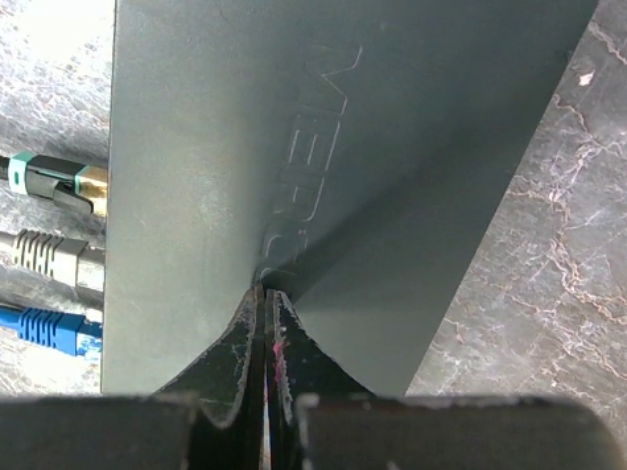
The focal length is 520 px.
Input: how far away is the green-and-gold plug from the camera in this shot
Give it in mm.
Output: 146 mm
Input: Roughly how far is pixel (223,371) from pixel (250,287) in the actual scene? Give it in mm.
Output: 62 mm
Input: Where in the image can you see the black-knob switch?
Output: Not in this picture
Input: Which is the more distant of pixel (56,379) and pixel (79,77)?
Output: Pixel (56,379)
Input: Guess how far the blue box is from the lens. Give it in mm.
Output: Not visible
